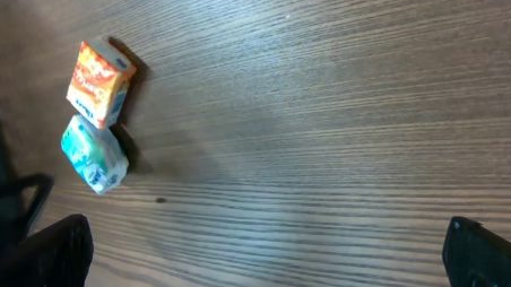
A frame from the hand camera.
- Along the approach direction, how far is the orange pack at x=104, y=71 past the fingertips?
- Estimated 0.233 m.
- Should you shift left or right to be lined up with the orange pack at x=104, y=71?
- Left, judging by the image.
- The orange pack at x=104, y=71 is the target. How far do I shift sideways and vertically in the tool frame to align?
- Move 0.147 m left and 0.042 m down.
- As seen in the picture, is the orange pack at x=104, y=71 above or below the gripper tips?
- In the picture, the orange pack at x=104, y=71 is above the gripper tips.
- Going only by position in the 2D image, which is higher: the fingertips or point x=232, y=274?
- The fingertips are higher in the 2D image.
